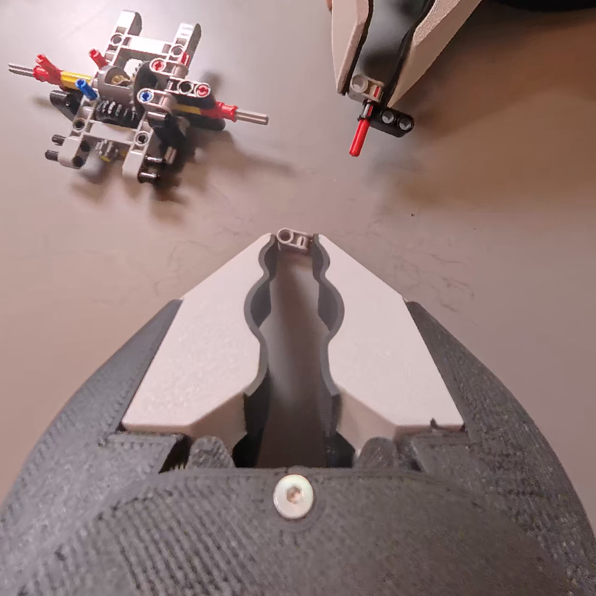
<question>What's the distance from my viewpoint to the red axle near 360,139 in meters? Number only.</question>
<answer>0.135</answer>
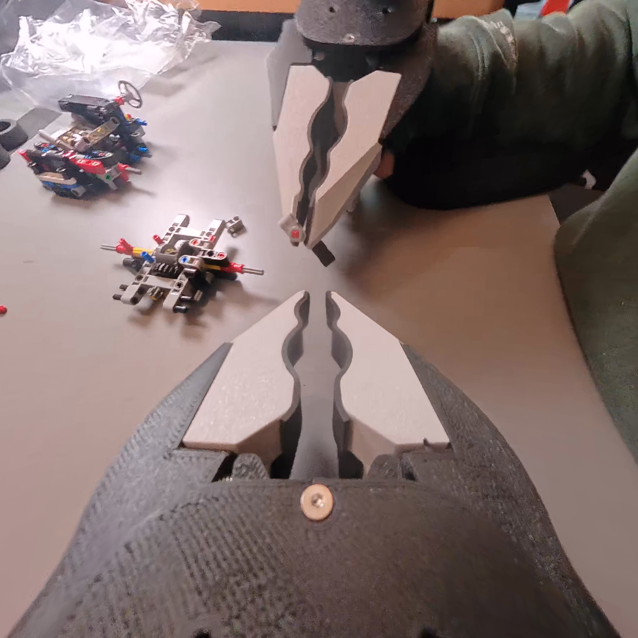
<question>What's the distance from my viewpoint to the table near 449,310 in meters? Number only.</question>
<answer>0.192</answer>
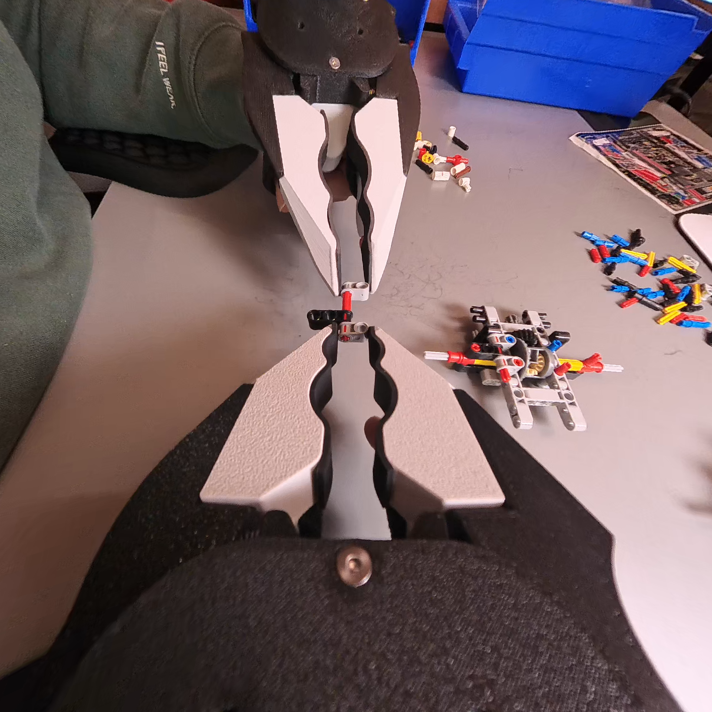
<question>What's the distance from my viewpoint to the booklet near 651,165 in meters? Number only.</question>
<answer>0.376</answer>
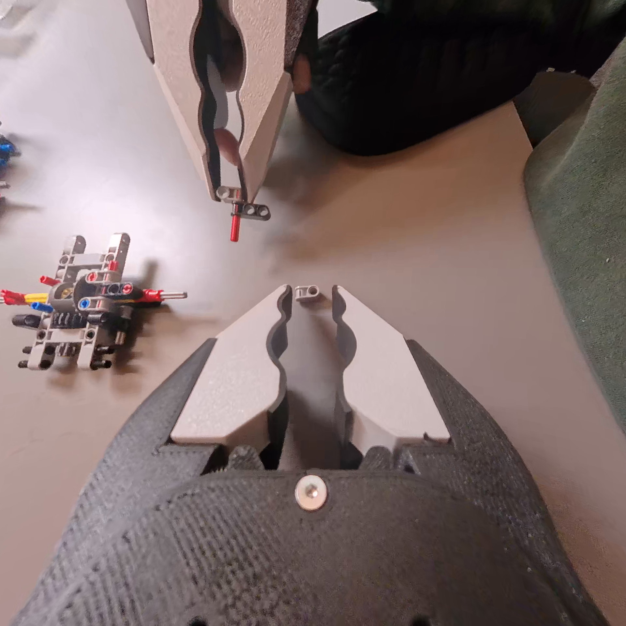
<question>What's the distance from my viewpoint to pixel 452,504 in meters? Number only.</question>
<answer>0.049</answer>
